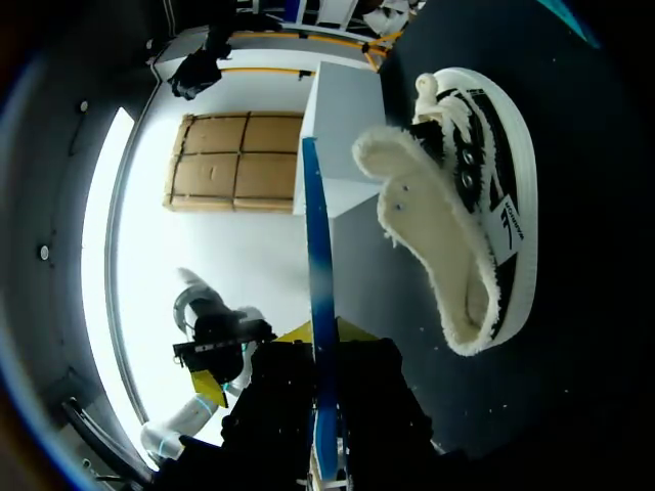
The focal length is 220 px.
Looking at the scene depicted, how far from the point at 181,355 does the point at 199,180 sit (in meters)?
1.506

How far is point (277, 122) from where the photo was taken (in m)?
1.457

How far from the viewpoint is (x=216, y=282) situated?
1423 mm

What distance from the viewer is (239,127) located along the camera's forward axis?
4.624ft

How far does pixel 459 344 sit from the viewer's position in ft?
0.431

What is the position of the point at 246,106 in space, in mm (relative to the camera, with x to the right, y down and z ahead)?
(-698, -1158, 1492)

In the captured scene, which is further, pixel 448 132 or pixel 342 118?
pixel 342 118

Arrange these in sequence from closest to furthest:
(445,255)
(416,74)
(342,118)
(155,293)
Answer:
(445,255)
(416,74)
(342,118)
(155,293)

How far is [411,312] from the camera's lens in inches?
10.84

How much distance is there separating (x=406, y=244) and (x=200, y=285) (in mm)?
317

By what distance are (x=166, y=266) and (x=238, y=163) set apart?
969mm

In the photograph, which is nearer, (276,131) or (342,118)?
(342,118)

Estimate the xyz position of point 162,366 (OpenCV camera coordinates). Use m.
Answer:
(-1.377, 1.029, 1.178)

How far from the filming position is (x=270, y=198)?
55.94 inches

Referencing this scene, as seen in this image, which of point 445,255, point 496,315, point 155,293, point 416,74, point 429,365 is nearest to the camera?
point 496,315

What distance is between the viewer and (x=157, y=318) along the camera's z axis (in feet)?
4.090

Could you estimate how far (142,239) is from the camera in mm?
1293

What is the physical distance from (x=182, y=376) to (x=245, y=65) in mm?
2831

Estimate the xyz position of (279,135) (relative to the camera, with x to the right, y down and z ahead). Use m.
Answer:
(-0.359, -0.798, 1.450)

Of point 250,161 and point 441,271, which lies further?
point 250,161

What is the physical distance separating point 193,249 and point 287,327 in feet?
3.000

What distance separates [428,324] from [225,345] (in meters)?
0.250

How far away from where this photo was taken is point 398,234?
0.168 metres
